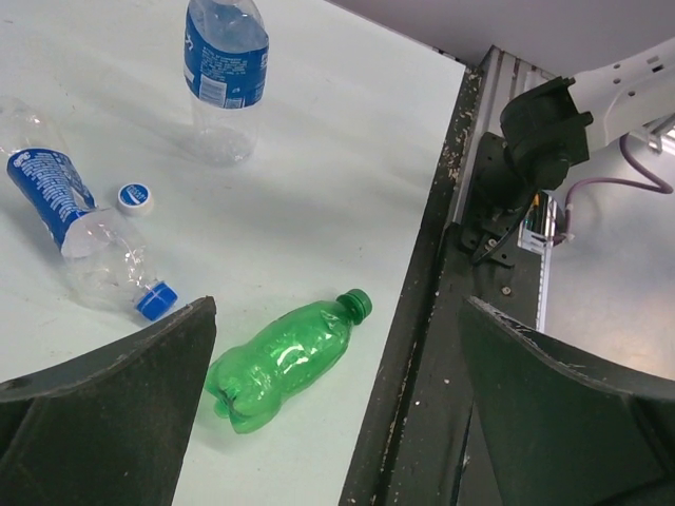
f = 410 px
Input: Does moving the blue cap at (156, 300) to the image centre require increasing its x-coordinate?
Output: yes
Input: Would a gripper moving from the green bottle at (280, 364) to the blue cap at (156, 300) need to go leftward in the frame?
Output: yes
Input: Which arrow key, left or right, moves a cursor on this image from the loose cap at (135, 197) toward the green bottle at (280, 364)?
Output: right
